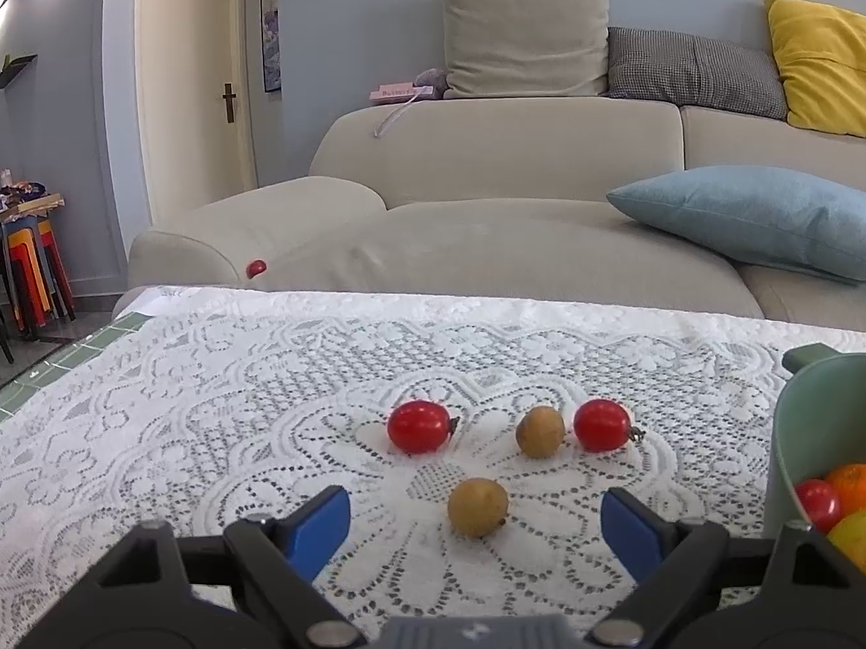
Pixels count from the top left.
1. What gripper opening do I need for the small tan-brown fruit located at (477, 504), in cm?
2.6 centimetres
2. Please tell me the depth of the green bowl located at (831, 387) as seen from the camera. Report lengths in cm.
17.2 centimetres
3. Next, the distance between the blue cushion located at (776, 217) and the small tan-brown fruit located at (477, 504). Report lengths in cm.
58.6 centimetres
